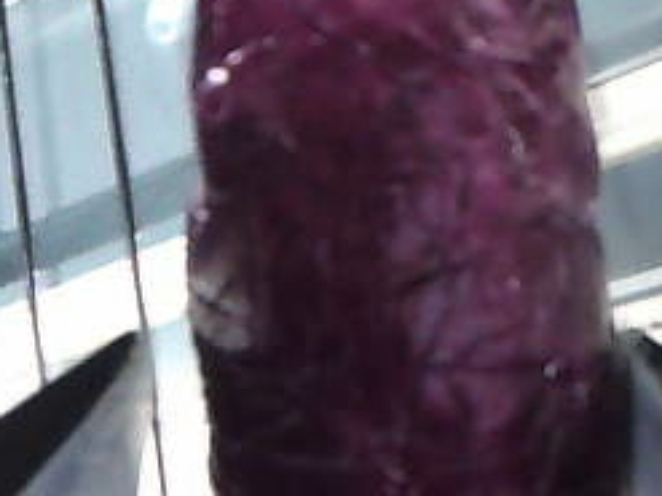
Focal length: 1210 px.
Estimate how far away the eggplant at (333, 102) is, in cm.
11.8
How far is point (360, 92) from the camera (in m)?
0.110
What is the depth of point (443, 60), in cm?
11.1
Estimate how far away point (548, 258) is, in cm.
11.1
